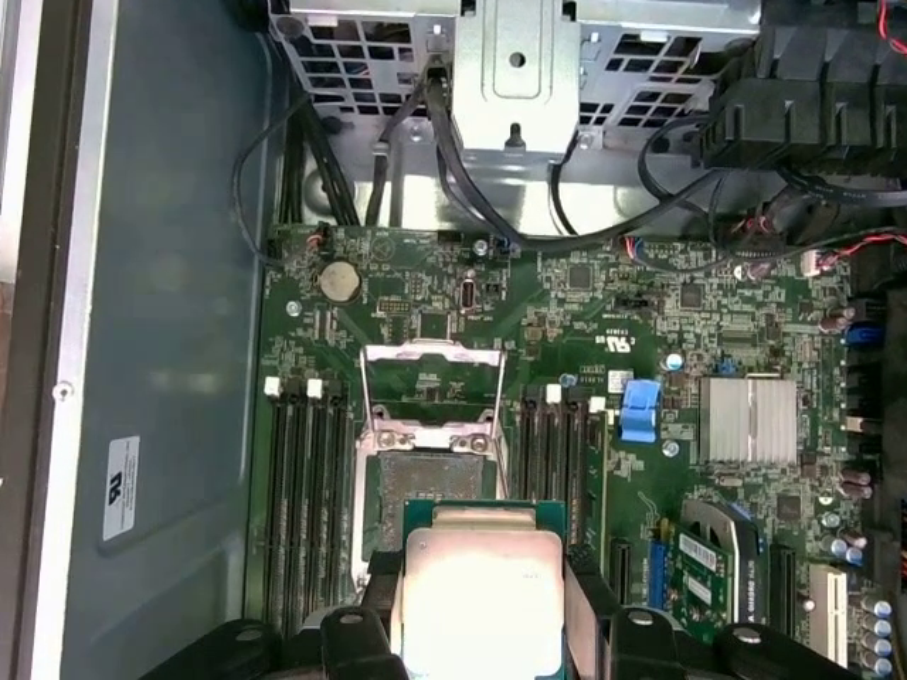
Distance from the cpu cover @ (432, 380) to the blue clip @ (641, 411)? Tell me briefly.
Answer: About 10.6 cm, straight-line.
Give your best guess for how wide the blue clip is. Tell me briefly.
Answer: Approximately 1.8 cm.
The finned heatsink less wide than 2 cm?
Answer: Nope
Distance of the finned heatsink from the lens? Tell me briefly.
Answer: Around 27.3 cm.
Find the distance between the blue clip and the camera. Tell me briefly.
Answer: Around 28.1 cm.
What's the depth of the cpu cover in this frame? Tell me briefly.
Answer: Close to 28.6 cm.
